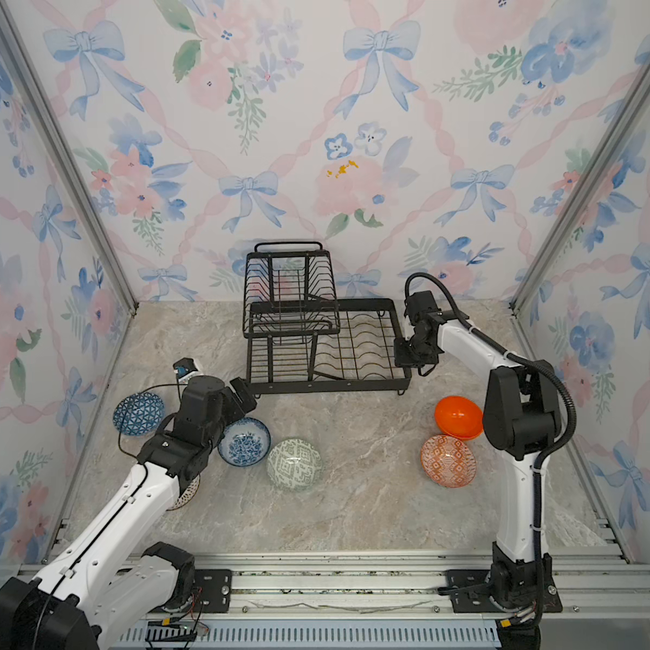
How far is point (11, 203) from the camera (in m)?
0.759
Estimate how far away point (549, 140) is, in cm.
88.8
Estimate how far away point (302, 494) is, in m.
0.873
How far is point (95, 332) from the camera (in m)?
1.073
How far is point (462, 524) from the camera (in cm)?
83.7
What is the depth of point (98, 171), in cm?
94.0
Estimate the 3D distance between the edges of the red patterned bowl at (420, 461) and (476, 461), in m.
0.118
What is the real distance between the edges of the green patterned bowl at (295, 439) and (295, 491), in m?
0.110
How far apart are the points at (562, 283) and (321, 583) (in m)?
0.942
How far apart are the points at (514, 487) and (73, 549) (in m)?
0.599
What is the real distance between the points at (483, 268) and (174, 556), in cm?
104.4
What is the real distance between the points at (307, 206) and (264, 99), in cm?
26.1
